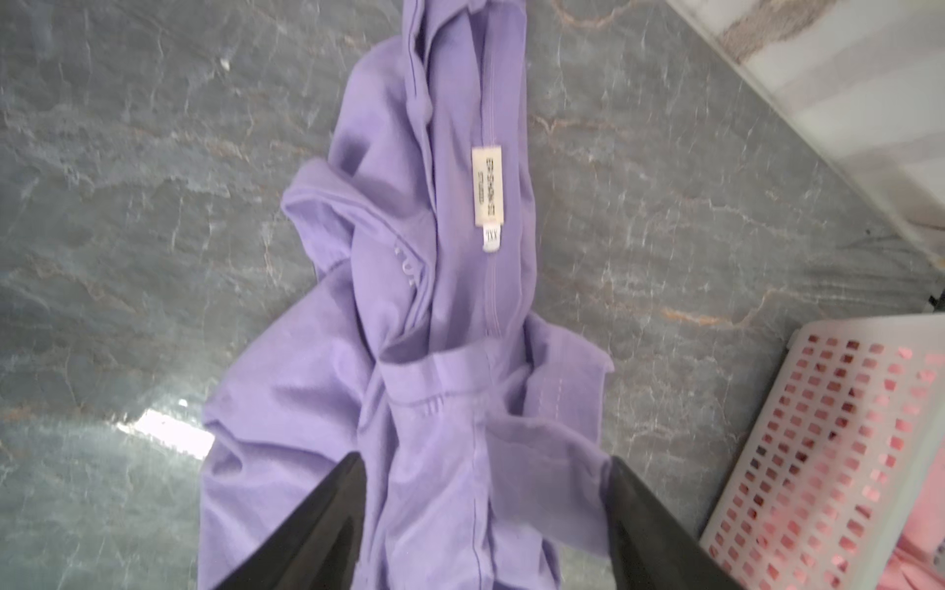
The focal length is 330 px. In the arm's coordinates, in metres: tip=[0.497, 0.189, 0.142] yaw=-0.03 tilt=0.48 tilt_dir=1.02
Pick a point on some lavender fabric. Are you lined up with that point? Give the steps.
Lavender fabric: at (411, 367)
Where the gripper would land: (449, 400)
Gap right in the image ≈ -0.016 m
Gap up in the image ≈ 0.014 m
Image right, in the arm's axes = (cos(yaw), sin(yaw)) = (cos(-0.03), sin(-0.03)) = (1.000, -0.030)
Image up, in the arm's axes = (-sin(yaw), cos(yaw)) = (0.030, 1.000)
Move = gap right · image right + gap up · image up = -0.016 · (1.000, -0.030) + 0.014 · (0.030, 1.000) = (-0.016, 0.014) m
Goal = tip + move = (0.497, 0.189) + (-0.016, 0.014) = (0.481, 0.203) m
Distance to move = √((-0.016)² + 0.014²) = 0.021 m
Lined up (within 0.02 m)? 0.021 ≥ 0.02, so no
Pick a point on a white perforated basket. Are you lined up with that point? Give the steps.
White perforated basket: at (832, 468)
Where the gripper would land: (449, 400)
Gap right in the image ≈ 0.255 m
Gap up in the image ≈ -0.066 m
Image right, in the arm's axes = (cos(yaw), sin(yaw)) = (cos(-0.03), sin(-0.03)) = (1.000, -0.030)
Image up, in the arm's axes = (-sin(yaw), cos(yaw)) = (0.030, 1.000)
Move = gap right · image right + gap up · image up = 0.255 · (1.000, -0.030) + (-0.066) · (0.030, 1.000) = (0.253, -0.074) m
Goal = tip + move = (0.497, 0.189) + (0.253, -0.074) = (0.750, 0.115) m
Distance to move = √(0.253² + (-0.074)²) = 0.264 m
Lined up (within 0.02 m)? 0.264 ≥ 0.02, so no
